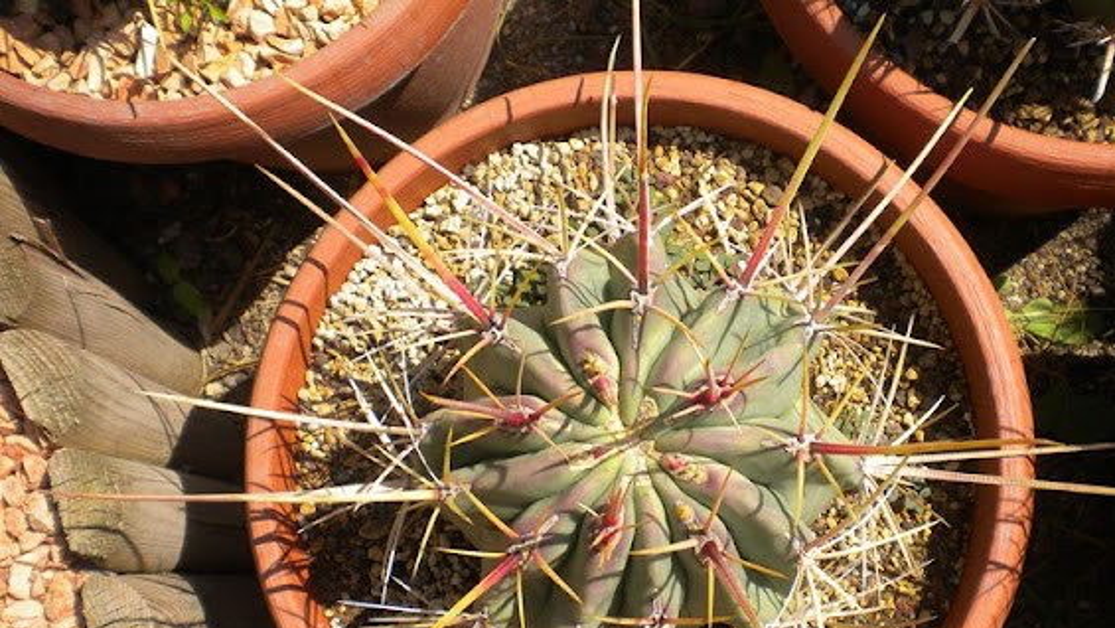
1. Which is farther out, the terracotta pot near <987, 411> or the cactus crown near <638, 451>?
The terracotta pot
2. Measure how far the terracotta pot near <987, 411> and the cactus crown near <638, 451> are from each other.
Roughly 0.179 m
